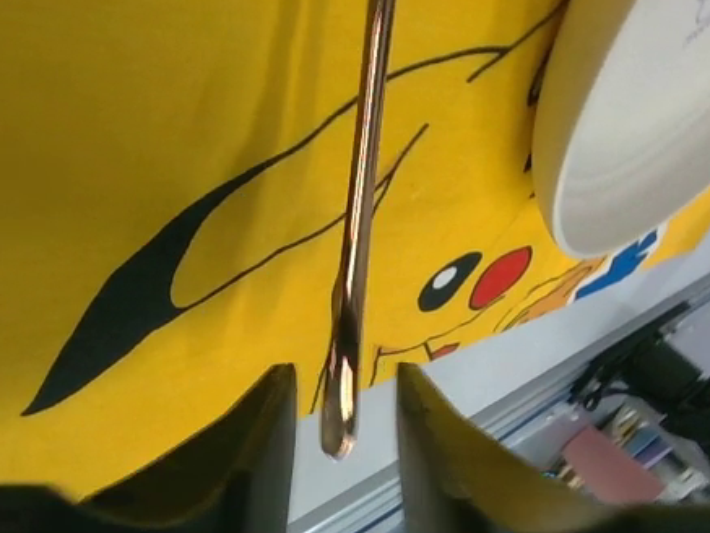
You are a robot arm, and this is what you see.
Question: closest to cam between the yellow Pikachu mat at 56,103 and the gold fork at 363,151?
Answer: yellow Pikachu mat

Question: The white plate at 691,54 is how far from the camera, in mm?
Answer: 225

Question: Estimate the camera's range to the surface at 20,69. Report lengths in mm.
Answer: 87

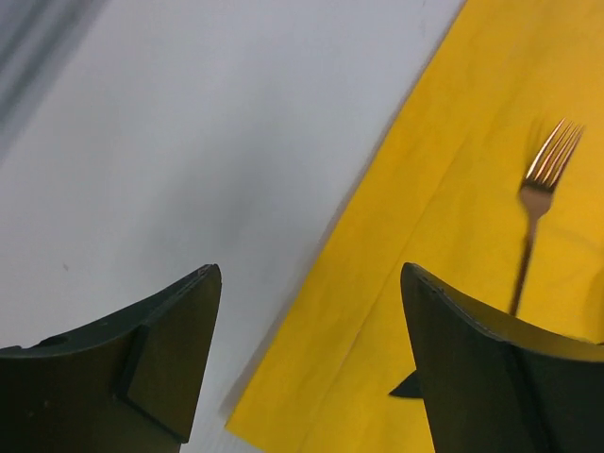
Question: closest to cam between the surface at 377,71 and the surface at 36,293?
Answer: surface at 36,293

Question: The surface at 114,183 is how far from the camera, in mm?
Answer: 197

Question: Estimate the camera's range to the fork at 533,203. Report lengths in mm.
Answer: 230

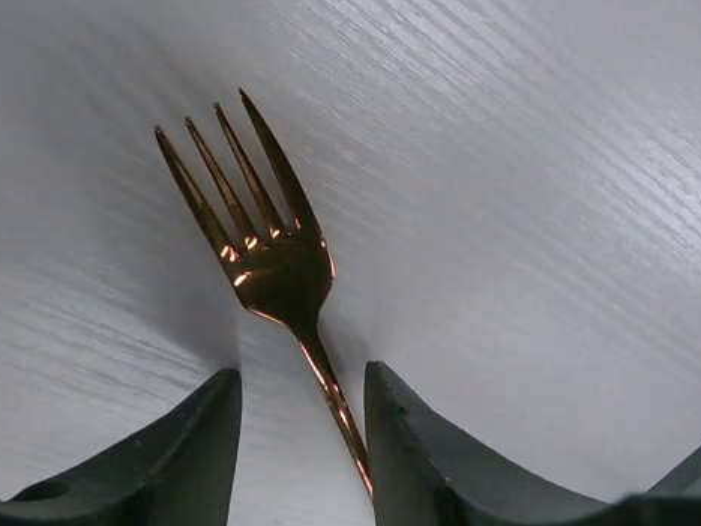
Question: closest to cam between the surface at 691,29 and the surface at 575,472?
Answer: surface at 691,29

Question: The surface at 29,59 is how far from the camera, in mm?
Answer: 105

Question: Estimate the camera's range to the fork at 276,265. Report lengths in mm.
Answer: 132

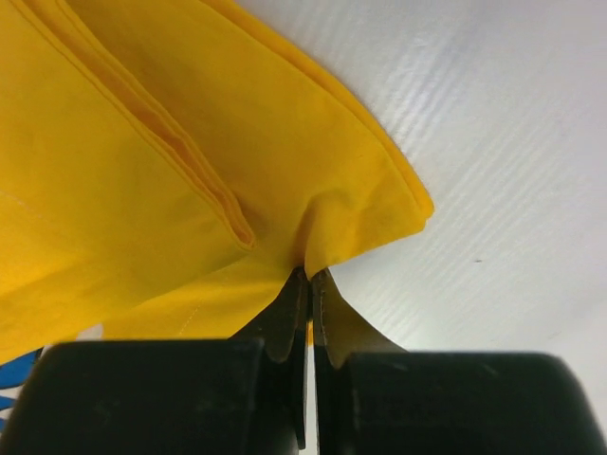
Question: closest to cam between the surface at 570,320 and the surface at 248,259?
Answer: surface at 248,259

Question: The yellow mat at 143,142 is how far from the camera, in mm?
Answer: 108

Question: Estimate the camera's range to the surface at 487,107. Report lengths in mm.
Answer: 106

